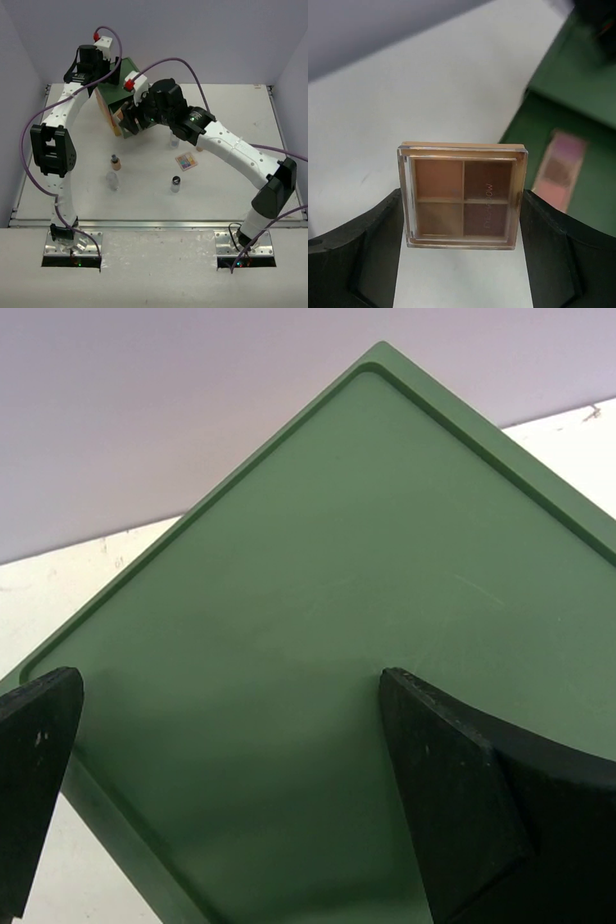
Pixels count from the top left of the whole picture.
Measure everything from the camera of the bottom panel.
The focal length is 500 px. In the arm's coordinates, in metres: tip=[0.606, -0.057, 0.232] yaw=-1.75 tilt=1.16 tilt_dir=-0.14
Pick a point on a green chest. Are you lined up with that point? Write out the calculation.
Green chest: pixel (348, 565)
Spot straight below the gripper: (229, 679)
Gap right in the picture ≈ 0.037 m
Gap up in the picture ≈ 0.034 m
Picture right, in the arm's axes = (cos(yaw), sin(yaw)) = (cos(-1.75), sin(-1.75)) = (-0.178, -0.984)
Picture up, in the arm's axes = (-sin(yaw), cos(yaw)) = (0.984, -0.178)
Move = gap right * picture right + gap up * picture up = 0.037 * (-0.178, -0.984) + 0.034 * (0.984, -0.178) = (0.027, -0.042) m
New position = tip + move = (0.606, -0.057) + (0.027, -0.042) = (0.633, -0.099) m
Distance to move = sqrt(0.027^2 + (-0.042)^2) = 0.050 m
Lined up (within 0.02 m)? 0.050 >= 0.02, so no
